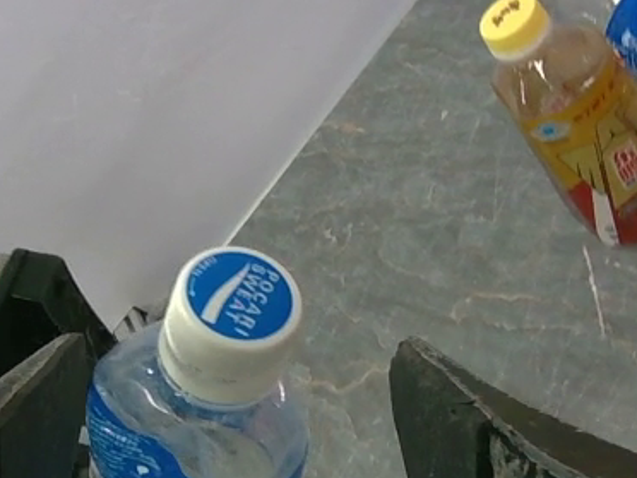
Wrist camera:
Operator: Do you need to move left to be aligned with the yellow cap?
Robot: No
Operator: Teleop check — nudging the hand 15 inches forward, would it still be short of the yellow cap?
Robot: No
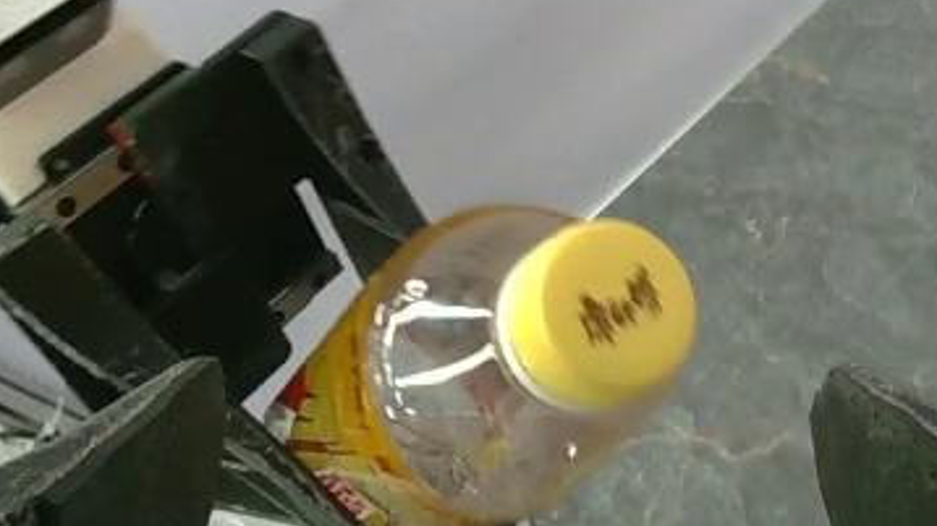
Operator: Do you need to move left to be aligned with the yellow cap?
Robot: No
